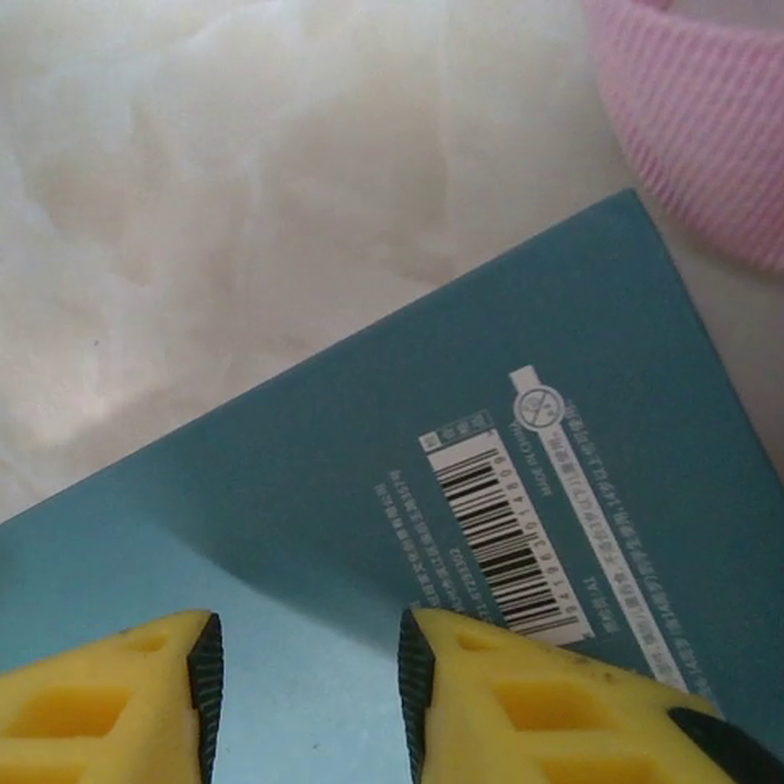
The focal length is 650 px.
tool tip to the pink strap, distance please
approximately 3.4 inches
